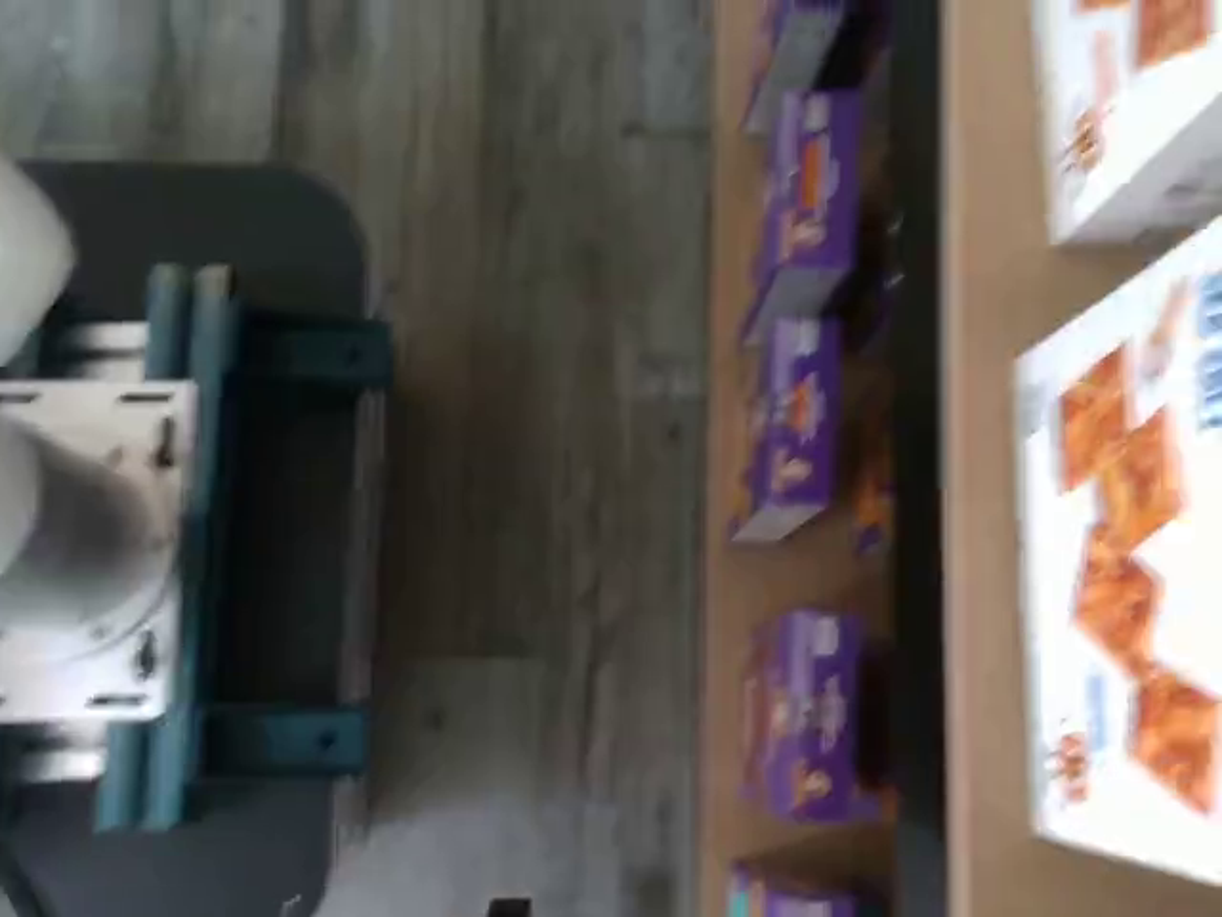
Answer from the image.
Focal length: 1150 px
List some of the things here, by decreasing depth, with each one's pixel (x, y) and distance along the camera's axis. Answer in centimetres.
purple box: [795, 39], 91.9 cm
purple box: [808, 235], 84.1 cm
purple box: [787, 476], 80.8 cm
purple box: [802, 702], 77.5 cm
white snack box: [1133, 88], 31.3 cm
white snack box: [1119, 411], 28.8 cm

